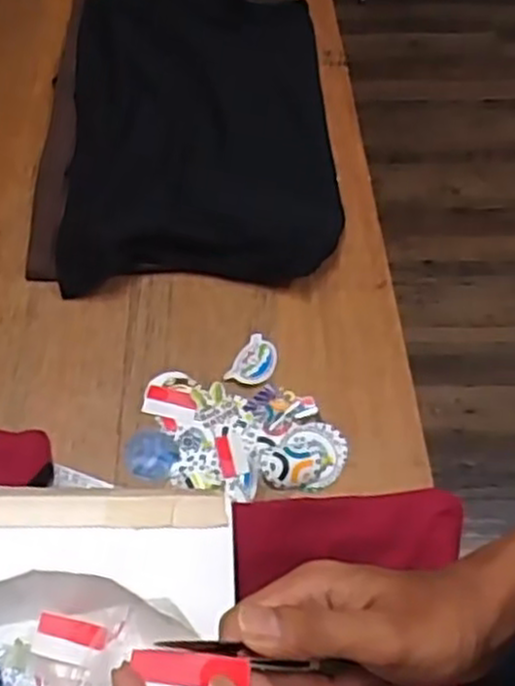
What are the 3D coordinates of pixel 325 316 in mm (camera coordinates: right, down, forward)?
(75, -33, 855)

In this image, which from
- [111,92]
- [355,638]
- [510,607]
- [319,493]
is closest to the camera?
[355,638]

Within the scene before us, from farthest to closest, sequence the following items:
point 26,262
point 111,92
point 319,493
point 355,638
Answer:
1. point 111,92
2. point 26,262
3. point 319,493
4. point 355,638

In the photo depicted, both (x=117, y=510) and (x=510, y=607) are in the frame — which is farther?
(x=117, y=510)

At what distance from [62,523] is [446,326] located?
1.409m

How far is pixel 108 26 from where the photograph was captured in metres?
0.976

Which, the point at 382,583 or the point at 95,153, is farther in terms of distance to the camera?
the point at 95,153

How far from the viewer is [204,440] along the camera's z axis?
758 mm

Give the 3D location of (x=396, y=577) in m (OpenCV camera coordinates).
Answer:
(0.065, 0.109, 0.372)

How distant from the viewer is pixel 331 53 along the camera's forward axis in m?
1.077

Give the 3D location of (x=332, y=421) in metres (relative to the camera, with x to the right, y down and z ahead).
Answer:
(0.076, 0.078, 0.793)

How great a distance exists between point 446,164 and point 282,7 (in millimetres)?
1084

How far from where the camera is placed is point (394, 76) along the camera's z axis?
88.72 inches

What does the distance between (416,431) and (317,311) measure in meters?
0.170

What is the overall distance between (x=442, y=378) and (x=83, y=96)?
43.15 inches

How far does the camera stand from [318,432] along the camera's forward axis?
2.552 feet

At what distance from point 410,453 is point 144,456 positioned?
0.266m

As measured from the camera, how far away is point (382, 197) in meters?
1.968

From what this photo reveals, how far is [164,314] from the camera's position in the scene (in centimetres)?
83.6

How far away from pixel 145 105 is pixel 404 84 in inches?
59.23

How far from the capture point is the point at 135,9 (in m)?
1.012

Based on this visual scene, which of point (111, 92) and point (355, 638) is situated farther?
point (111, 92)

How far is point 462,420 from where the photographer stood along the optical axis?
5.530ft
